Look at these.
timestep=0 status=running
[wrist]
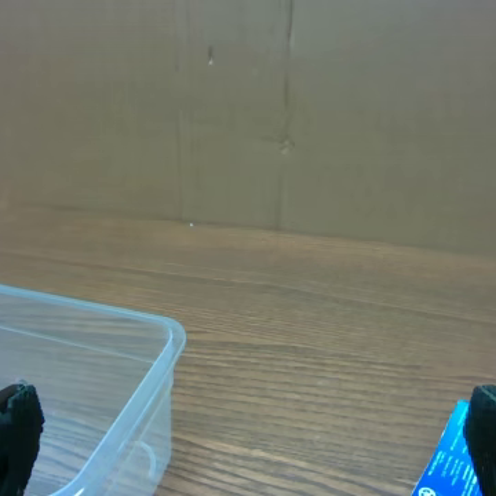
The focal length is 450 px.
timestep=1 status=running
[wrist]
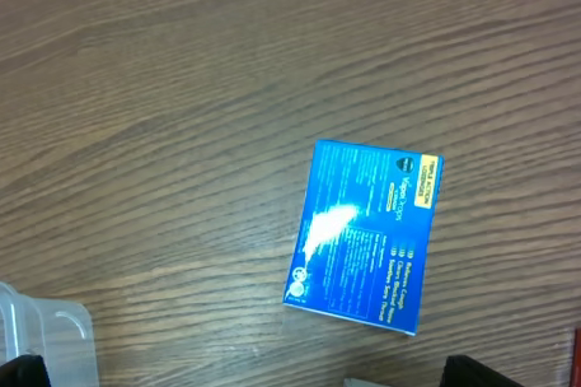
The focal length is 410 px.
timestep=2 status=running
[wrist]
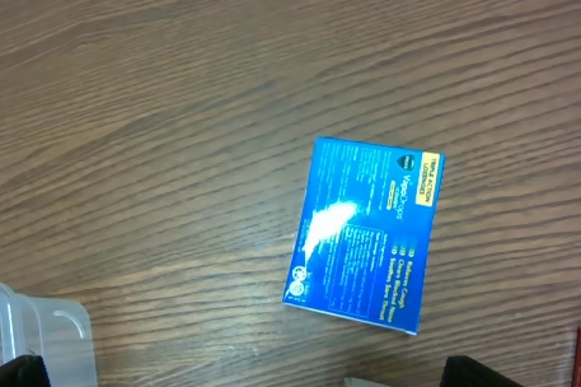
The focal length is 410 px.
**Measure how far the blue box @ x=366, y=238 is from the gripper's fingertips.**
Roughly 18.5cm

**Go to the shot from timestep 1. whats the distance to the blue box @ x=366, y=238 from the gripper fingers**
Roughly 18.8cm

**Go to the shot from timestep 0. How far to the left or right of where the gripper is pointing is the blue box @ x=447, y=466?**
12.0cm to the right

